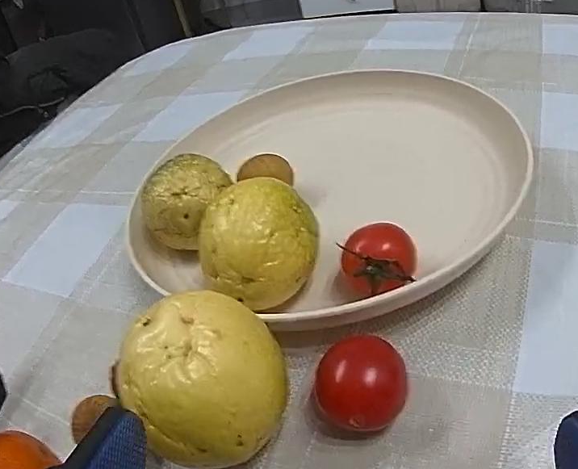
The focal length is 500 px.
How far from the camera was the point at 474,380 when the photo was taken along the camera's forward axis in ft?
0.513

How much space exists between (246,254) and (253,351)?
0.049 m

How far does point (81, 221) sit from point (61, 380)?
0.130 metres

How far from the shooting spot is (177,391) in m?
0.123

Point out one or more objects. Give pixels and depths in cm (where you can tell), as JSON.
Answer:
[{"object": "big yellow guava", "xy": [202, 379], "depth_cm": 12.4}, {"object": "cream plate", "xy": [408, 124], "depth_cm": 27.5}, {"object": "loose tomato", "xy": [361, 382], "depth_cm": 14.0}, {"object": "small brown fruit", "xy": [265, 166]}]

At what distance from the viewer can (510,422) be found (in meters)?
0.140

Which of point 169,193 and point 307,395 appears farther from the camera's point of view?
point 169,193

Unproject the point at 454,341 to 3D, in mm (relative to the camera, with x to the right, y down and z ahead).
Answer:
(60, 38, 170)

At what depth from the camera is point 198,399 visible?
123 millimetres

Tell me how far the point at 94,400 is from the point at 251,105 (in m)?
0.207

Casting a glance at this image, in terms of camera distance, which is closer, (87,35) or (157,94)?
(157,94)

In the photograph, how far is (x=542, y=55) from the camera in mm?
334

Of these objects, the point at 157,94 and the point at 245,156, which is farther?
the point at 157,94

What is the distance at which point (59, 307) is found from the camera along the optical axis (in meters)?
0.250

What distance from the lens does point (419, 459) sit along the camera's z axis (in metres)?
0.140

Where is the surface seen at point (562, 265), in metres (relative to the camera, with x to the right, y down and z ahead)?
(0.111, 0.011, 0.181)

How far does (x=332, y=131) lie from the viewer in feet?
0.959

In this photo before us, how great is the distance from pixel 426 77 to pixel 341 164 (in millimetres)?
76
